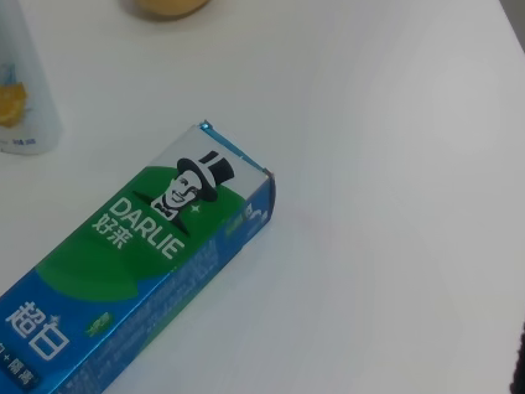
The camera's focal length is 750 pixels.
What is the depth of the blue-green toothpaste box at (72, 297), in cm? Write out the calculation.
Real span ≈ 6.9 cm
Edge pixels: (40, 262), (130, 362)
Span in pixels = √((130 - 40)² + (362 - 262)²) = 135 px
Depth = focal length × real span / span in pixels = 750 × 6.9 / 135 = 38.3 cm
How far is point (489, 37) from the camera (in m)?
0.520
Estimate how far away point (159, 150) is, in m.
0.477
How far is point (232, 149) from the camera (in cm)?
42.1
